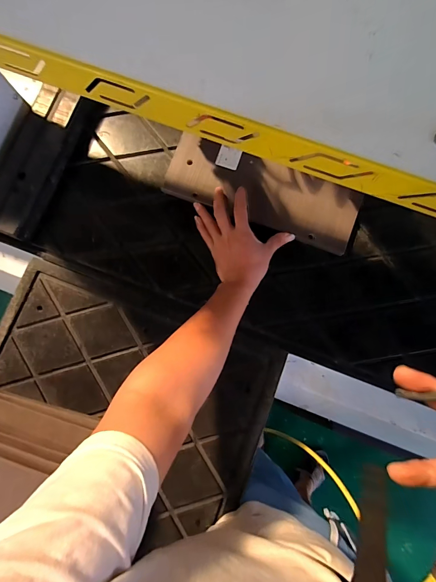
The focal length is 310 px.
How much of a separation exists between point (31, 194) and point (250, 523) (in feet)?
2.097

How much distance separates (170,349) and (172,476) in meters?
0.276

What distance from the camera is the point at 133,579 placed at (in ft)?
0.712

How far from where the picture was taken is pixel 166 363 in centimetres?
35.7

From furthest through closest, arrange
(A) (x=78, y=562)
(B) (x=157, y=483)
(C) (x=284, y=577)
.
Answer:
(C) (x=284, y=577)
(B) (x=157, y=483)
(A) (x=78, y=562)

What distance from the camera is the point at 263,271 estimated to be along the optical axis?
53.0 centimetres

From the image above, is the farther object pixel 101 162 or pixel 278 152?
pixel 101 162

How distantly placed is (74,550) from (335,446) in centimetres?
136.2

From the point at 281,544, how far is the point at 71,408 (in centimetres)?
37.3

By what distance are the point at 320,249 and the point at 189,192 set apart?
258 mm

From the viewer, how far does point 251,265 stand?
51.5cm

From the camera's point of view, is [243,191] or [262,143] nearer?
[262,143]

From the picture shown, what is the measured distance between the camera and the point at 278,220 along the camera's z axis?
563 millimetres

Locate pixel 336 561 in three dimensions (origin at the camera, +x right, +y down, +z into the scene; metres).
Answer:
(0.146, 0.333, 0.382)

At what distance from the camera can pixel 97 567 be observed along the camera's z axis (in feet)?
0.652

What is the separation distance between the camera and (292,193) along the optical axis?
1.832 ft

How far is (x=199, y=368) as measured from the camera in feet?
1.237

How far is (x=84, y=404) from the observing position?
0.526 metres

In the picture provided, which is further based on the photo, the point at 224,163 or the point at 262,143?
the point at 224,163

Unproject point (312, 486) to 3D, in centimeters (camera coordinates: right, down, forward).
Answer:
(36.1, 74.6, 118.4)

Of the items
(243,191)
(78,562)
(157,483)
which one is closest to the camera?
(78,562)

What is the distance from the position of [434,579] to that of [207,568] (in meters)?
0.190

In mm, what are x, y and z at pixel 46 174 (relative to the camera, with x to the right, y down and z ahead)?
(-307, -209, 556)
